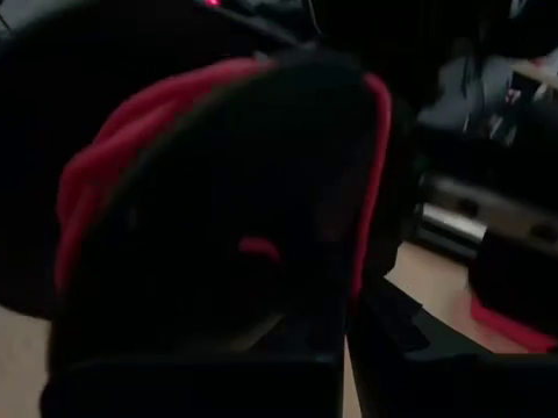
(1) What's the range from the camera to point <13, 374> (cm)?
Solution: 27.0 centimetres.
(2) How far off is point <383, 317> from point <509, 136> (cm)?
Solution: 7.3 centimetres.
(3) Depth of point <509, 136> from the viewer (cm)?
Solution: 10.3 centimetres.
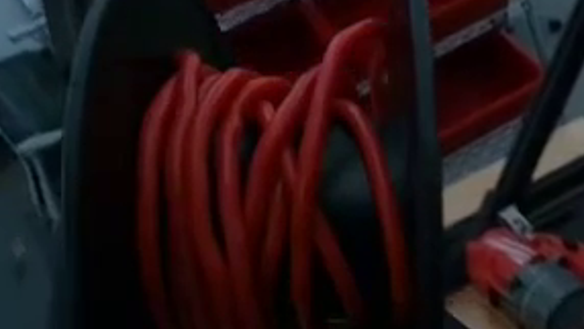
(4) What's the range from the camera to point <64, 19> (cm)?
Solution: 37.1 centimetres.
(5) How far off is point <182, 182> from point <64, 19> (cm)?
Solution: 29.8 centimetres.
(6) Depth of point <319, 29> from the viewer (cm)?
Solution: 189.0 centimetres.
